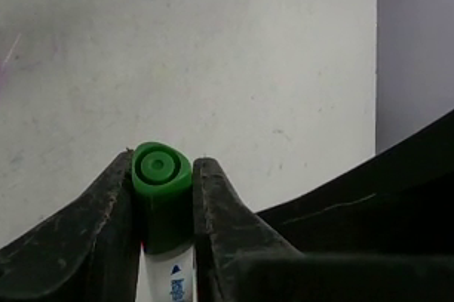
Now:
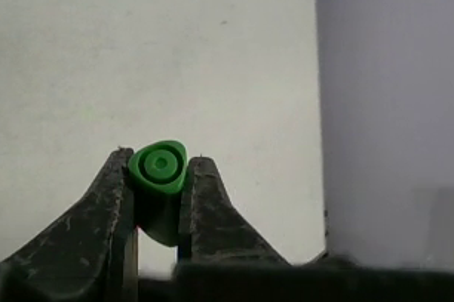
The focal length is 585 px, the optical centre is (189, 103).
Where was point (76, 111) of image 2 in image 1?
[152, 71]
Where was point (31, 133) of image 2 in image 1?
[109, 105]
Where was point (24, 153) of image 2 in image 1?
[103, 127]
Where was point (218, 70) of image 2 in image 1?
out of view
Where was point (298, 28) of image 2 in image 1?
out of view
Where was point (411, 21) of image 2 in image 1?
out of view
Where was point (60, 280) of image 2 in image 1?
on the gripper
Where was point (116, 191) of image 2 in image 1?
on the gripper
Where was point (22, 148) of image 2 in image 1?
[102, 123]
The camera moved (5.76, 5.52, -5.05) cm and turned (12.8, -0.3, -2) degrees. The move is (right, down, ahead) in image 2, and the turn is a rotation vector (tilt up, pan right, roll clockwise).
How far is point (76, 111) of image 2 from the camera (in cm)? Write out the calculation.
Same point in image 1: (152, 71)
Lens distortion: small
Corrected for the turn = (152, 71) rotated by (-12.8, 0.3, 2) degrees = (153, 201)
Shift in y = 201 - 111 = 90 px
Pixels from centre = 201 - 103 = 98 px
Depth = (focal length * move down - pixels from centre * move ahead) / shift = (585 * 5.52 - 98 * (-5.05)) / 90 = (3229.2 - (-494.9)) / 90 = 3724.1 / 90 = 41.4 cm
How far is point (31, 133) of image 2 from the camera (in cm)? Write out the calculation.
Same point in image 1: (109, 105)
Lens distortion: small
Corrected for the turn = (109, 105) rotated by (-12.8, 0.3, 2) degrees = (108, 235)
Shift in y = 235 - 133 = 102 px
Pixels from centre = 235 - 103 = 132 px
Depth = (focal length * move down - pixels from centre * move ahead) / shift = (585 * 5.52 - 132 * (-5.05)) / 102 = (3229.2 - (-666.6)) / 102 = 3895.8 / 102 = 38.2 cm
